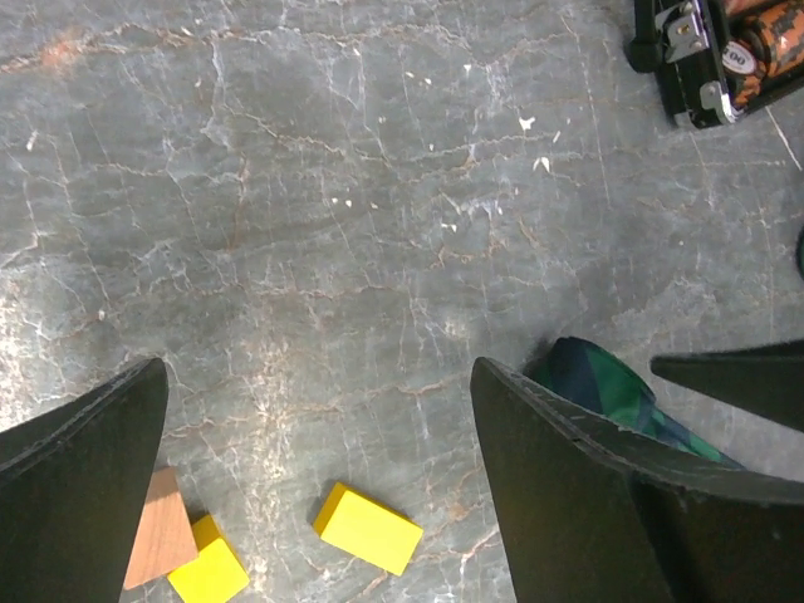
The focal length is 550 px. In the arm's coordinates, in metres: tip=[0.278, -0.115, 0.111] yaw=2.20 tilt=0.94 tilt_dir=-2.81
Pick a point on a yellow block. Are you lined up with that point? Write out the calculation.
Yellow block: pixel (358, 526)
Spot straight below the gripper: (237, 345)
Offset right in the image ≈ 0.055 m
Offset up in the image ≈ -0.088 m
Image right, in the arm's axes = (cos(yaw), sin(yaw)) = (cos(2.20), sin(2.20)) = (-0.589, 0.808)
Image up, in the arm's axes = (-sin(yaw), cos(yaw)) = (-0.808, -0.589)
Move = offset right × image right + offset up × image up = 0.055 × (-0.589, 0.808) + (-0.088) × (-0.808, -0.589) = (0.039, 0.096) m
Goal = tip + move = (0.278, -0.115) + (0.039, 0.096) = (0.317, -0.019) m
Distance to move = √(0.039² + 0.096²) = 0.104 m
Lined up (within 0.02 m)? 0.104 ≥ 0.02, so no
